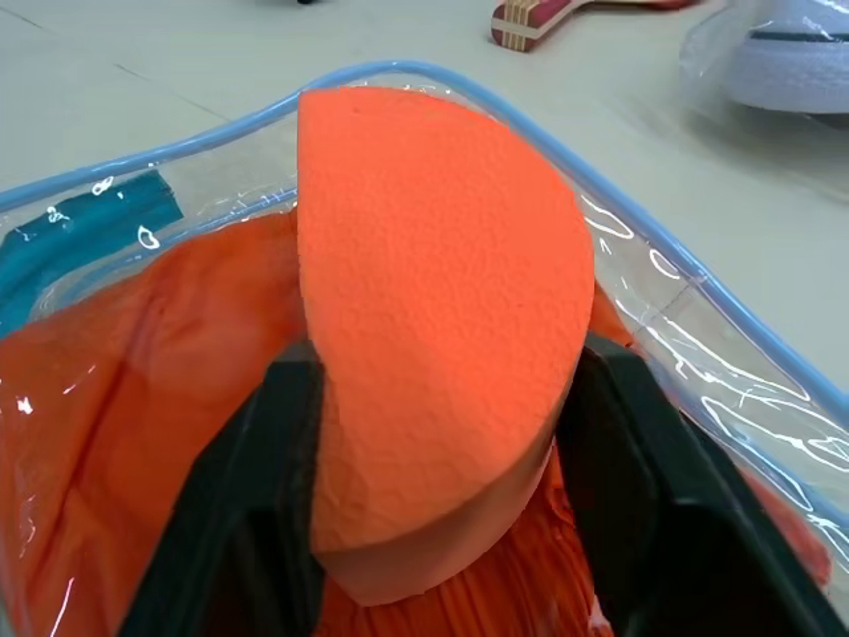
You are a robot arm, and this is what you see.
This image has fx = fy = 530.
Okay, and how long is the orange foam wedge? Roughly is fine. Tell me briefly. About 0.09 m.
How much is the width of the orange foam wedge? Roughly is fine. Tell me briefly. It measures about 0.04 m.
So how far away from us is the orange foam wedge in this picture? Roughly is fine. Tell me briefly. 0.09 m or so.
